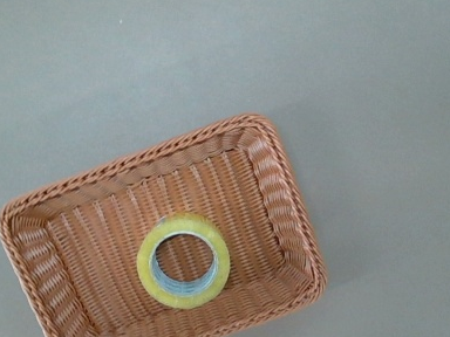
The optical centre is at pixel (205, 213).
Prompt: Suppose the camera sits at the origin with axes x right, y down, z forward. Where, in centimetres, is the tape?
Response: (-2.8, 10.0, 55.5)

